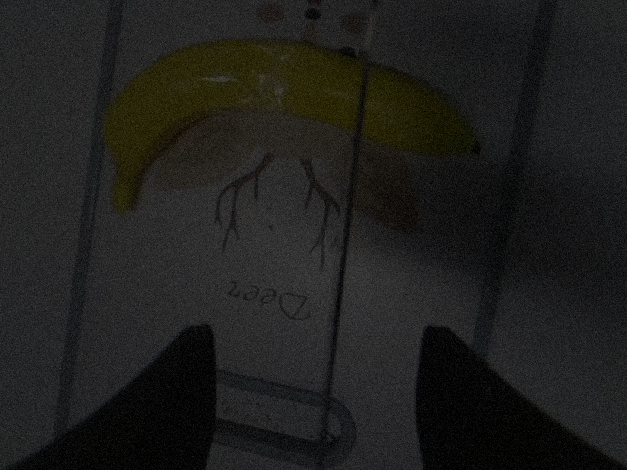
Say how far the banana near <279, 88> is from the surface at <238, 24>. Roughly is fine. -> Going straight from the banana near <279, 88> to the surface at <238, 24> covers 45mm.
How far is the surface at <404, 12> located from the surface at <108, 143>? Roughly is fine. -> The surface at <108, 143> lies at a distance from the surface at <404, 12> of about 155mm.
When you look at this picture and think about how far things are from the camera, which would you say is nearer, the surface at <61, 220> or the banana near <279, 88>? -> Between the surface at <61, 220> and the banana near <279, 88>, the one more in the foreground is the banana near <279, 88>.
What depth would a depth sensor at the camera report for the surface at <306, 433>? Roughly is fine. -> Along the camera's viewing axis, the surface at <306, 433> is 312mm out.
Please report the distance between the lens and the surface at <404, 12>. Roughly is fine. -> The surface at <404, 12> has a depth from the camera of 266mm.
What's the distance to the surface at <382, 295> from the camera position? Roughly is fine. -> The estimated depth of the surface at <382, 295> from the camera is 291mm.
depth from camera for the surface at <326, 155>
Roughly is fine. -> The distance between the camera and the surface at <326, 155> comes out to 284mm.
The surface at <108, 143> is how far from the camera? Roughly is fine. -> The depth of the surface at <108, 143> is 279mm.
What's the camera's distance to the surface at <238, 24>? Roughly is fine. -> By my estimate, the surface at <238, 24> is 279mm from the camera.
